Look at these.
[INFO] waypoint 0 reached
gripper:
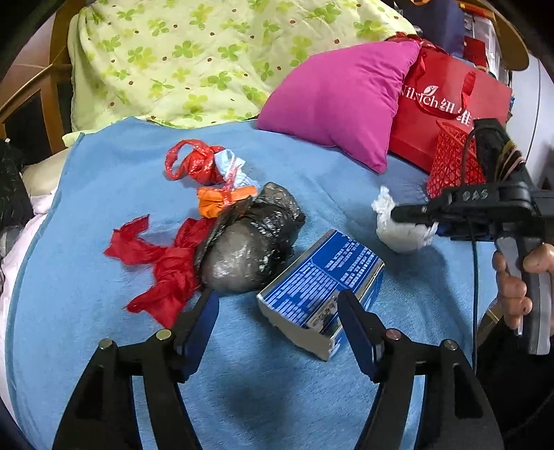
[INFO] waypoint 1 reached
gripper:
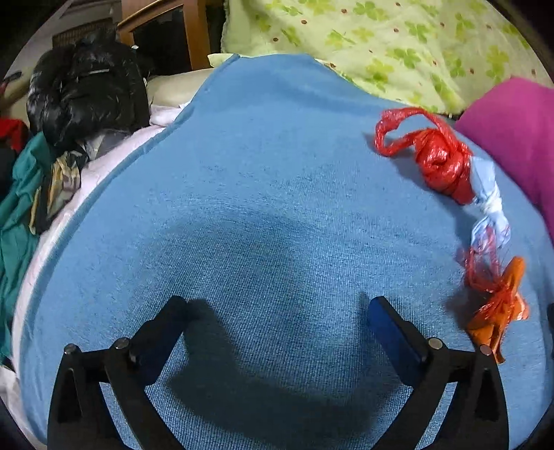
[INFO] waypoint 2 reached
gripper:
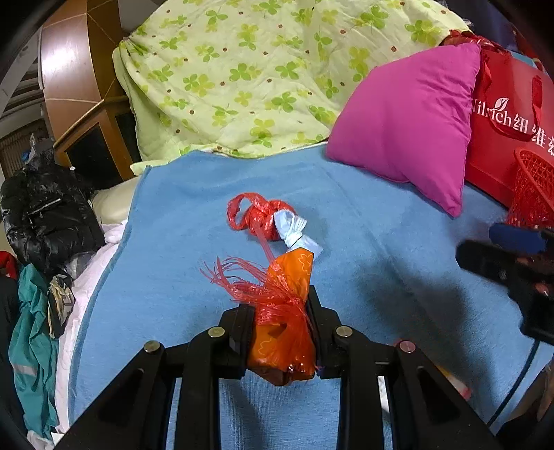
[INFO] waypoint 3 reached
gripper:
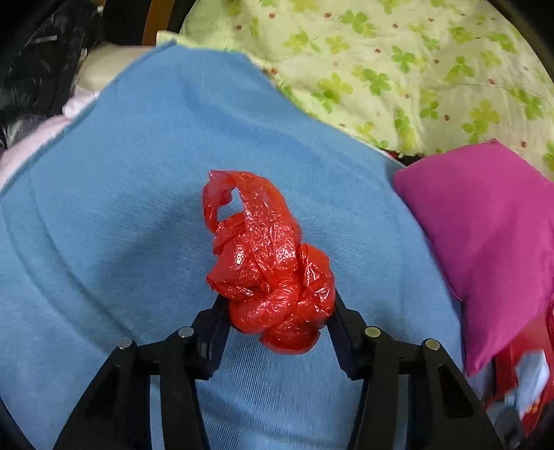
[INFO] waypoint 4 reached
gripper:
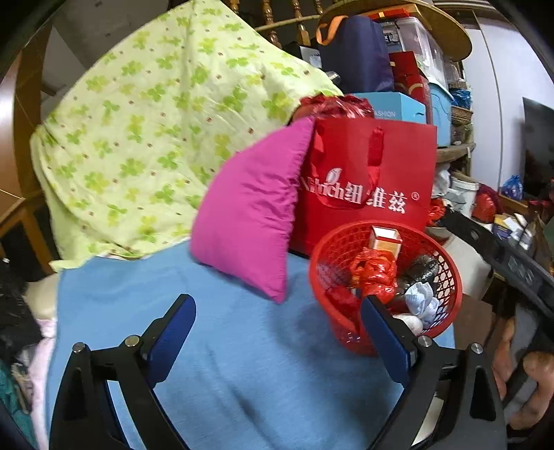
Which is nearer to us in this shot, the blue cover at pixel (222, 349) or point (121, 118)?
the blue cover at pixel (222, 349)
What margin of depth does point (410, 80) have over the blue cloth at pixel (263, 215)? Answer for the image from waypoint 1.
28.4 cm
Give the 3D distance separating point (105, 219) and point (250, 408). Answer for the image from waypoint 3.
17.7 cm
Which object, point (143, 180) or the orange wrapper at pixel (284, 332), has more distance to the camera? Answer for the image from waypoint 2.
point (143, 180)
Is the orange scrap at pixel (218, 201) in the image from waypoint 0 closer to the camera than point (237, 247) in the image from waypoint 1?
no
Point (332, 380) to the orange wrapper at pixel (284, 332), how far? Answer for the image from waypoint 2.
12.5 cm
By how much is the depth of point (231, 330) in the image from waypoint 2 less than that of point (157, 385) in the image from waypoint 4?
18.0 cm
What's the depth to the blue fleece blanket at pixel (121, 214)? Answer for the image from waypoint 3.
14.1 cm
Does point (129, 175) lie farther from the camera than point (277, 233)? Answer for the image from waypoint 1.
yes
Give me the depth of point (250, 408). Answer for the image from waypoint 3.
9.9 cm
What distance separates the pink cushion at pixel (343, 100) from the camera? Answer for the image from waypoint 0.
34.0 cm
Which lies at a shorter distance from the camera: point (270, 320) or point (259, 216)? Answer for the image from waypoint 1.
point (270, 320)
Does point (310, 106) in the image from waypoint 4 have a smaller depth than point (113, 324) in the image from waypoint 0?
no
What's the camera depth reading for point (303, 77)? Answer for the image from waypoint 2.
69.9 cm
